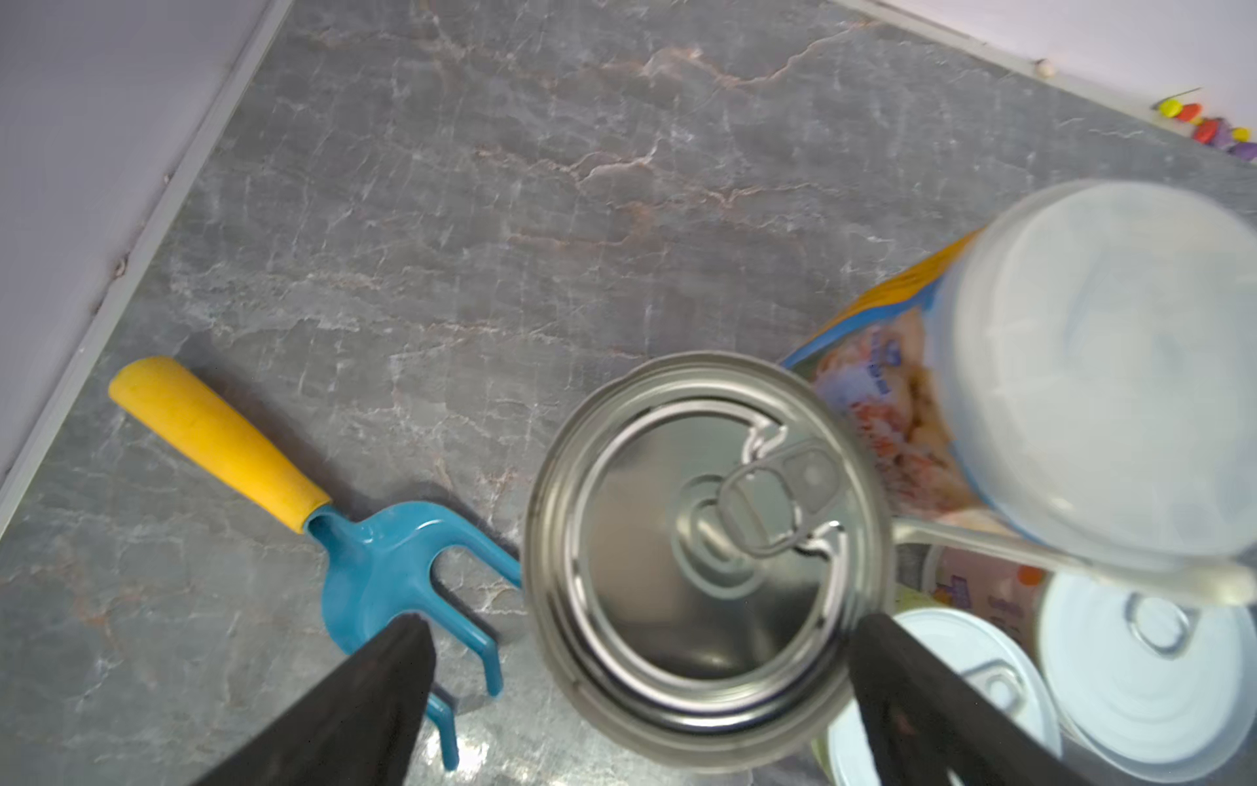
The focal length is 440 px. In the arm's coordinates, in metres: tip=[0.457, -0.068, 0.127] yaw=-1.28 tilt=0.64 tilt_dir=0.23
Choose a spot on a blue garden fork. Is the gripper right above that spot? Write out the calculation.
Blue garden fork: pixel (382, 552)
Going straight down, the gripper lands at: (633, 626)
Gap right in the image ≈ -0.107 m
Gap up in the image ≈ 0.000 m
Image right, in the arm's axes = (cos(yaw), sin(yaw)) = (cos(-1.28), sin(-1.28)) = (0.287, -0.958)
Image up, in the arm's axes = (-sin(yaw), cos(yaw)) = (0.958, 0.287)
Move = gap right × image right + gap up × image up = -0.107 × (0.287, -0.958) + 0.000 × (0.958, 0.287) = (-0.031, 0.103) m
Goal = tip + move = (0.457, -0.068) + (-0.031, 0.103) = (0.426, 0.035) m
Length of the move = √((-0.031)² + 0.103²) = 0.108 m
Lined up (within 0.02 m)? 0.108 ≥ 0.02, so no
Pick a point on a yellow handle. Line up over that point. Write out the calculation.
Yellow handle: pixel (154, 388)
Going straight down, the gripper lands at: (633, 626)
Gap right in the image ≈ -0.204 m
Gap up in the image ≈ 0.065 m
Image right, in the arm's axes = (cos(yaw), sin(yaw)) = (cos(-1.28), sin(-1.28)) = (0.287, -0.958)
Image up, in the arm's axes = (-sin(yaw), cos(yaw)) = (0.958, 0.287)
Move = gap right × image right + gap up × image up = -0.204 × (0.287, -0.958) + 0.065 × (0.958, 0.287) = (0.004, 0.214) m
Goal = tip + move = (0.457, -0.068) + (0.004, 0.214) = (0.461, 0.146) m
Length of the move = √(0.004² + 0.214²) = 0.214 m
Lined up before the move (within 0.02 m)? 0.214 ≥ 0.02, so no
